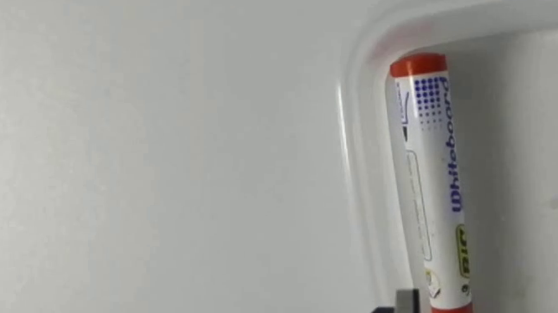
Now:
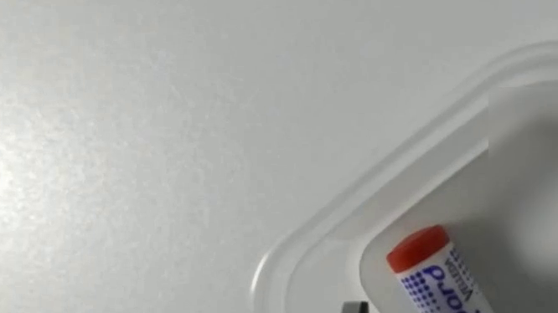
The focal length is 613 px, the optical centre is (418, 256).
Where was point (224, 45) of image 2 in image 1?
[106, 7]
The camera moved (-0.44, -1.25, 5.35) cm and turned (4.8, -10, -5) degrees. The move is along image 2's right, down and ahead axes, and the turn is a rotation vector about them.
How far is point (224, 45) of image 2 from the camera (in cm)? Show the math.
Match in image 1: (106, 7)
Lens distortion: small
Without the rotation = (106, 7) rotated by (-4.8, 10, 5) degrees = (256, 60)
Shift in x = 256 - 224 = 32 px
Pixels from centre = 256 - 418 = -162 px
Depth = (focal length * move right - pixels from centre * move ahead) / shift = (613 * (-0.44) - (-162) * 5.35) / 32 = (-269.72 - (-866.7)) / 32 = 596.98 / 32 = 18.7 cm
